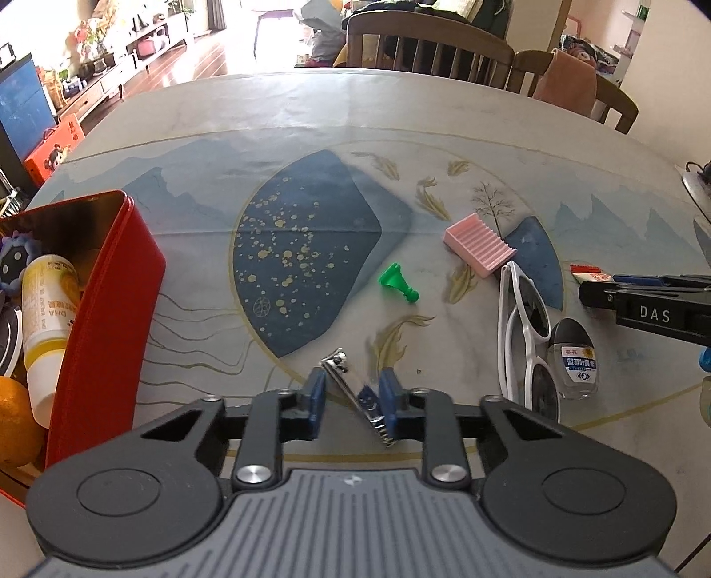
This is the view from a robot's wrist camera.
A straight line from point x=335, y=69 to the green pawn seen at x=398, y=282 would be 37.8 cm long.
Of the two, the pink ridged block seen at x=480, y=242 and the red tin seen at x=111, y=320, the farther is the pink ridged block.
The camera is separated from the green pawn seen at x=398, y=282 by 19.6 cm.
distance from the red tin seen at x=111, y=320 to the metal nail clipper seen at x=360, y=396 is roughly 13.4 cm
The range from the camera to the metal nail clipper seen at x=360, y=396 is 15.9 cm.
